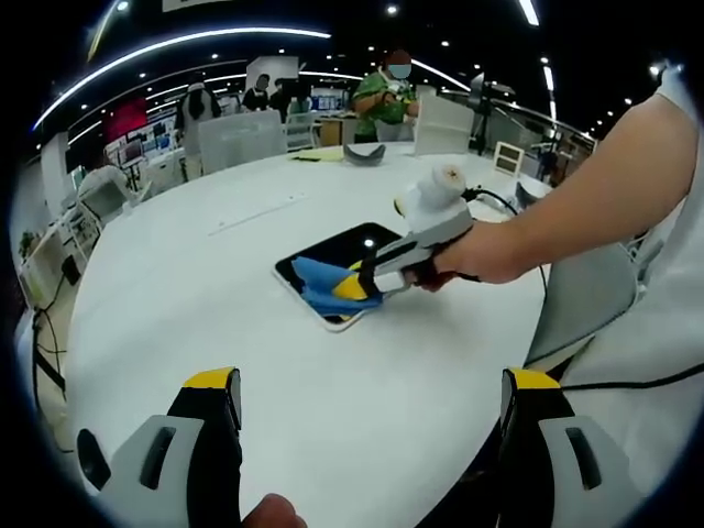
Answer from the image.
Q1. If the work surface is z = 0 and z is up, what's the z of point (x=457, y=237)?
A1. 4.8 inches

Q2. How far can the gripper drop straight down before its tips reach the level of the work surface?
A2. 4.6 inches

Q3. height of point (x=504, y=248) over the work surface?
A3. 5.3 inches

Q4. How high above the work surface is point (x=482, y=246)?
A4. 5.0 inches

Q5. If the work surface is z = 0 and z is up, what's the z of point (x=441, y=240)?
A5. 4.7 inches

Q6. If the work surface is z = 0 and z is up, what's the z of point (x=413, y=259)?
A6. 3.7 inches

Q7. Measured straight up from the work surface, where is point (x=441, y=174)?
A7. 7.2 inches

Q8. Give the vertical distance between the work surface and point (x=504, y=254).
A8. 5.1 inches

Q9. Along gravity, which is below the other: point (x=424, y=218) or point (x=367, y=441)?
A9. point (x=367, y=441)

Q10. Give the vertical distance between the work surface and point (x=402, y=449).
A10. 0.0 inches

